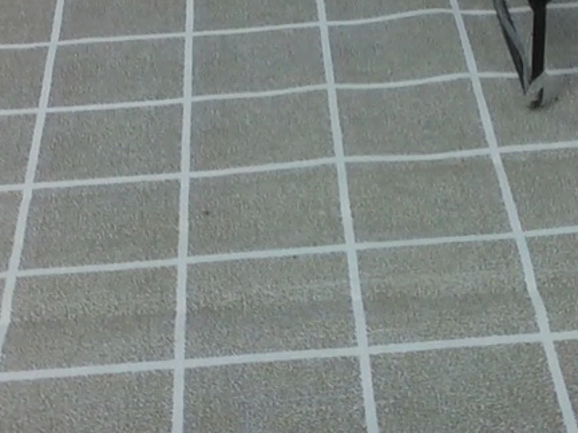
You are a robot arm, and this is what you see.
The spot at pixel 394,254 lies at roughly 13 in from the camera.
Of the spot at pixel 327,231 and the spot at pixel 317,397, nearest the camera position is the spot at pixel 317,397.
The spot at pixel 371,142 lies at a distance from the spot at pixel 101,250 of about 4 in.
